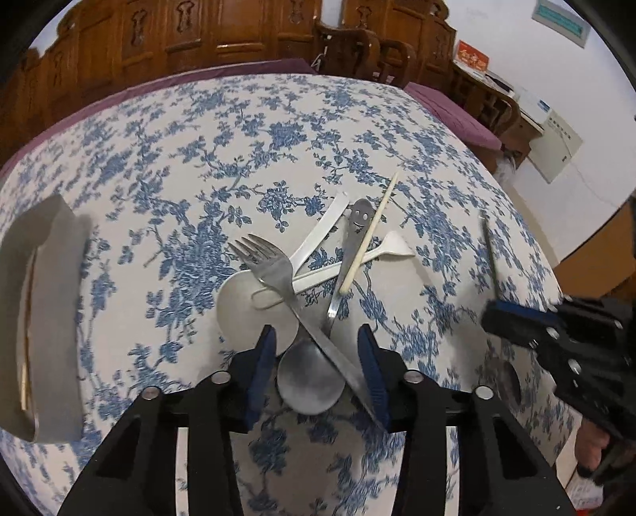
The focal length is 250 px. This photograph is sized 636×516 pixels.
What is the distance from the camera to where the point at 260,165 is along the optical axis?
233mm

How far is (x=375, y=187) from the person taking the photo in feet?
0.806

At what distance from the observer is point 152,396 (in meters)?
0.061

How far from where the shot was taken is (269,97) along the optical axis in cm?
32.5

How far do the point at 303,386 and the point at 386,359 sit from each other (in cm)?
7.6

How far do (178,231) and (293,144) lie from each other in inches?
6.58

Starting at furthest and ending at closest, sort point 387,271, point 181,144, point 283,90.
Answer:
point 283,90, point 181,144, point 387,271

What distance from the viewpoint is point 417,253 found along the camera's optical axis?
0.696 feet

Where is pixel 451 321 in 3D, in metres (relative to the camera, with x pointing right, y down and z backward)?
(0.114, 0.044, -0.184)

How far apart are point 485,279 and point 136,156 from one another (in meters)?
0.431

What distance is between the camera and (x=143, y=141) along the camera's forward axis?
236 mm

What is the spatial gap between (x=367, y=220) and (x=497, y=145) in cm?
106.8

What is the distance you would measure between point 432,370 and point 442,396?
0.366 ft

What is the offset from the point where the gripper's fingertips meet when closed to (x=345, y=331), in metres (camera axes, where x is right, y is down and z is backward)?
(0.020, 0.008, -0.036)

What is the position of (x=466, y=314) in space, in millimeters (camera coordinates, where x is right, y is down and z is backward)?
(134, 40, -190)

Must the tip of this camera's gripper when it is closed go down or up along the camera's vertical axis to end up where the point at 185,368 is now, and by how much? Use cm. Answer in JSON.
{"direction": "down", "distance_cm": 2.9}

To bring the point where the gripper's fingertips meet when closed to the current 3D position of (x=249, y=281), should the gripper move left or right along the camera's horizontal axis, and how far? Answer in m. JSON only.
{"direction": "left", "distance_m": 0.044}

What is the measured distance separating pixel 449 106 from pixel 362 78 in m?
0.575

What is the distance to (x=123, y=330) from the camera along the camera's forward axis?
134 mm

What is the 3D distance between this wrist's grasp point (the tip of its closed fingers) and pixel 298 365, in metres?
0.035

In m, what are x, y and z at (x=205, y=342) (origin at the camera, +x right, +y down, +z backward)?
(-0.074, 0.048, -0.145)

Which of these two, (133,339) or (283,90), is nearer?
(133,339)

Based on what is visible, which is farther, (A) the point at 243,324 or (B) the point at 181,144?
(B) the point at 181,144

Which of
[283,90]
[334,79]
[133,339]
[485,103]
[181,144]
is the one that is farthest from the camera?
[485,103]

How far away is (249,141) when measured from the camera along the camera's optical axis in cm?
25.3

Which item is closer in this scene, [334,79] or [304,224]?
[304,224]

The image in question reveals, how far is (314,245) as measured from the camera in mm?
180
